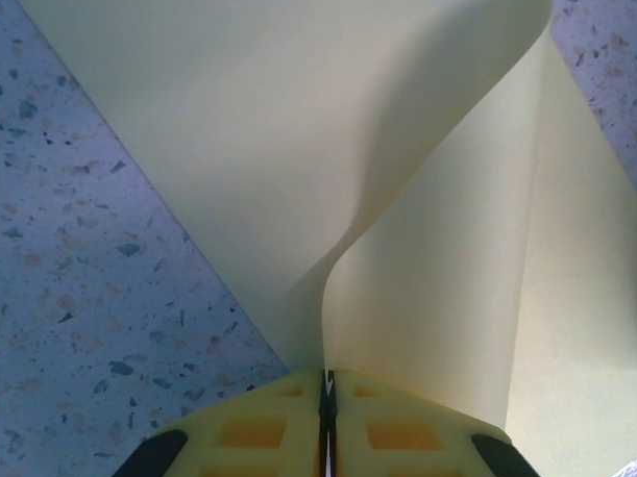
From where the camera stands, is the point at x=525, y=249 or the point at x=362, y=397 closer? The point at x=362, y=397
Can you tell how far the point at x=503, y=133 is from the camera, in mm? 93 millimeters
How far away does the point at x=532, y=345 sit from the point where this was shot, in mm? 100 millimeters
Quick check: how far is the point at x=244, y=128 from the point at x=503, y=133, in mm? 59 millimeters
Camera-to-point at x=130, y=431 range, in mm? 90 millimeters
Compute the depth of the point at x=256, y=295 in camera coordinates. (Unit: mm) 92 millimeters
How far apart are the point at x=256, y=295 and the point at x=130, y=431 in real space, point to point, in mm? 42 millimeters
